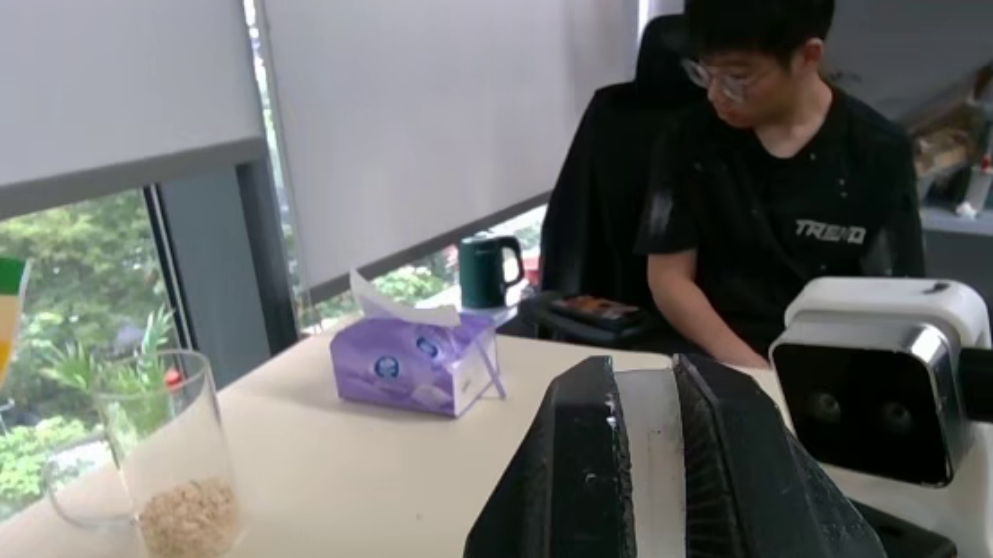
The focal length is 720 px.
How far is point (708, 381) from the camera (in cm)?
8.9
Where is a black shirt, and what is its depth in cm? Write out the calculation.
Location: (773, 225)
Edge pixels: (638, 240), (917, 209)
Apparent size = sqrt((917 - 638)**2 + (240 - 209)**2) = 281 px
Real size ~ 41.8 cm
Distance = focal length * real size / apparent size = 720 * 41.8 / 281 = 107.1 cm
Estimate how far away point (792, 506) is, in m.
0.066
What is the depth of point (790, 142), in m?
1.049
